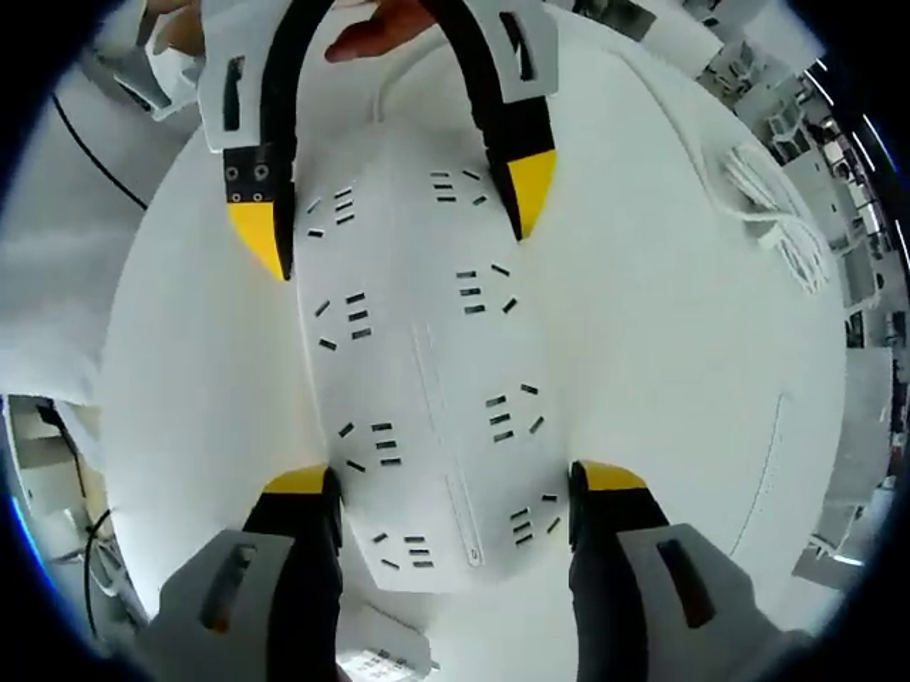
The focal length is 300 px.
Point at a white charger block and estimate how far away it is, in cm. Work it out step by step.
Pixel: (424, 340)
Opposite edges: (313, 378), (539, 332)
Span in the image = √((539 − 313)² + (378 − 332)²) = 231 px
Physical span ≈ 8.4 cm
Distance = focal length × physical span / span in the image = 300 × 8.4 / 231 = 10.9 cm
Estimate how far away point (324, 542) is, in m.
0.064
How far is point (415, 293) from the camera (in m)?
0.101
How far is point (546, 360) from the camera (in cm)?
10.8
